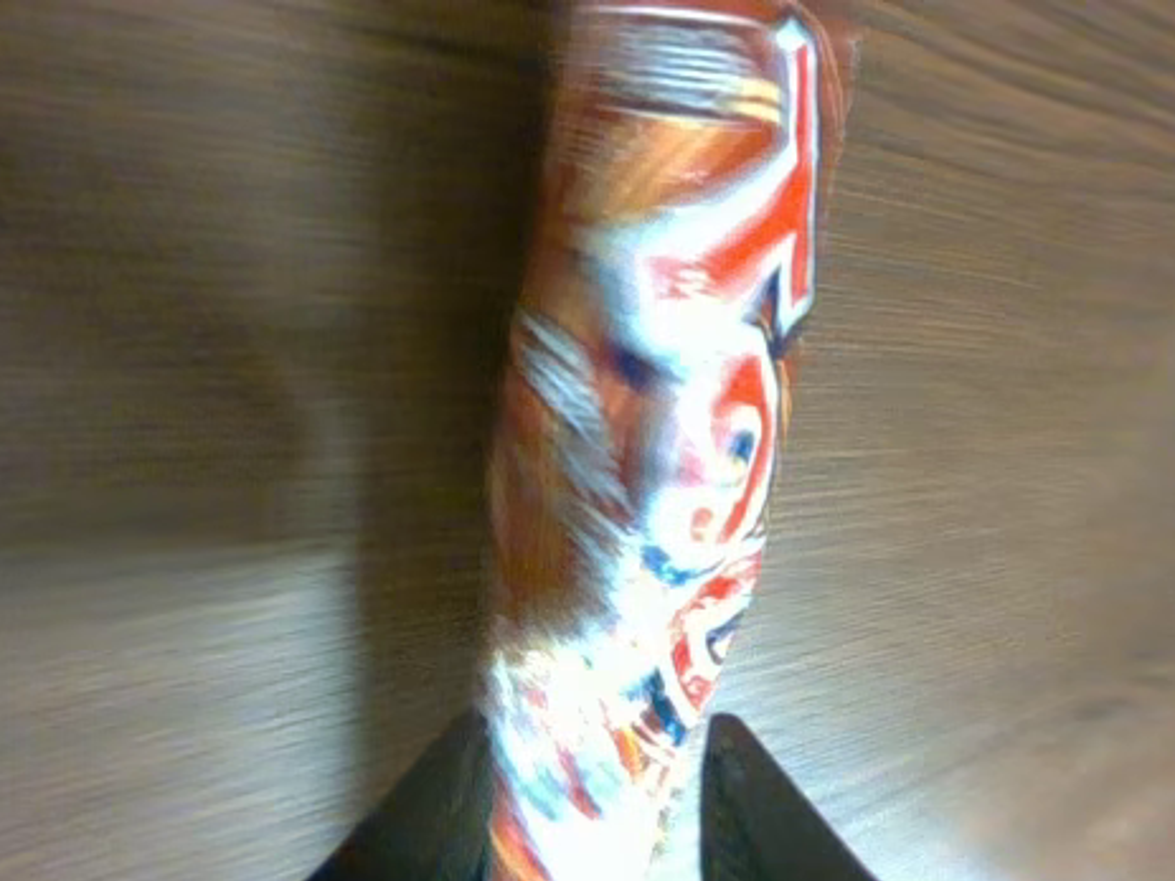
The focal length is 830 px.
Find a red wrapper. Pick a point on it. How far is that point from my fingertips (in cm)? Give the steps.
Where the fingertips would meet: pixel (589, 756), depth ≈ 9.5 cm
Red wrapper: pixel (704, 79), depth ≈ 7.4 cm
Forward = object depth - fingertip depth = 7.4 - 9.5 = -2.1 cm
Right of the fingertips ≈ 1.0 cm
Down from the fingertips ≈ -6.8 cm
Distance = √(forward² + right² + down²) = √((-2.1)² + 1.0² + (-6.8)²) = 7.2 cm
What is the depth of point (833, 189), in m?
0.128
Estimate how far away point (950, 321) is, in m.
0.157
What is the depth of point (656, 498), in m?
0.082
